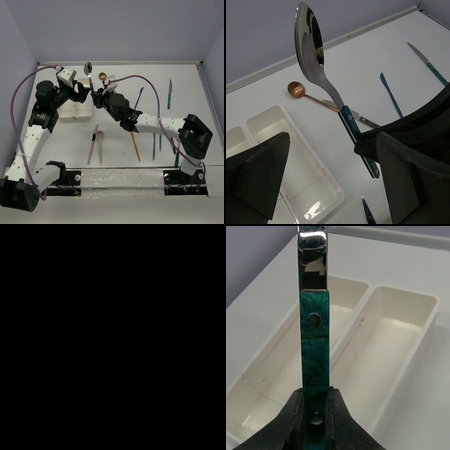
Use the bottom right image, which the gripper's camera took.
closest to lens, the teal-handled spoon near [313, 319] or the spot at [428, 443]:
the teal-handled spoon near [313, 319]
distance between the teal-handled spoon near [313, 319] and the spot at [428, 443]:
27.7 cm
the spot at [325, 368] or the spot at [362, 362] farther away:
the spot at [362, 362]
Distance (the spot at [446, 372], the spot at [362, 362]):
11.0 cm
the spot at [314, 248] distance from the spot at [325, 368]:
4.9 cm
